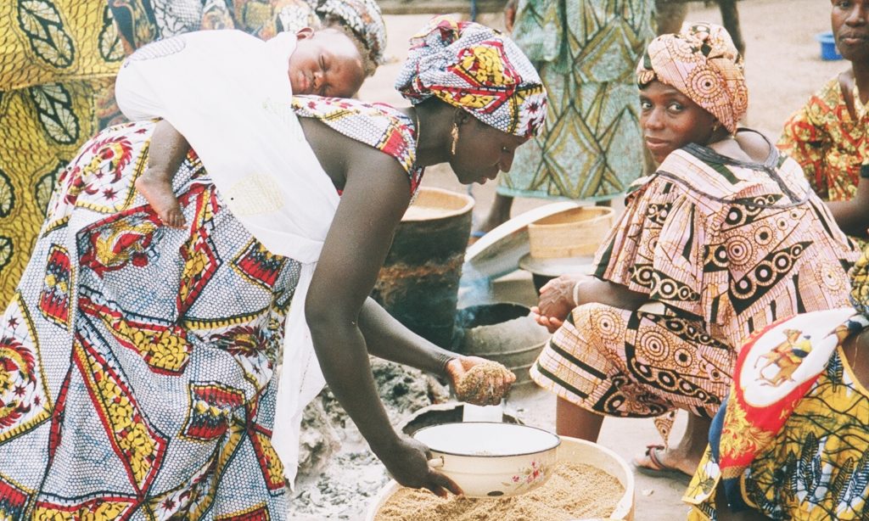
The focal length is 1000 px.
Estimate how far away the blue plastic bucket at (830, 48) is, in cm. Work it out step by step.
Edge pixels: (821, 33), (833, 61)
Real size ≈ 34.3 cm
Size in the image = sqrt((833 - 821)^2 + (61 - 33)^2) = 30 px
Distance from the camera = focal length * real size / size in the image = 1000 * 34.3 / 30 = 1143.3 cm
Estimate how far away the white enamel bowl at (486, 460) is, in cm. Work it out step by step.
Edge pixels: (413, 437), (559, 438)
Real size ≈ 36.2 cm
Size in the image = sqrt((559 - 413)^2 + (438 - 437)^2) = 146 px
Distance from the camera = focal length * real size / size in the image = 1000 * 36.2 / 146 = 247.9 cm
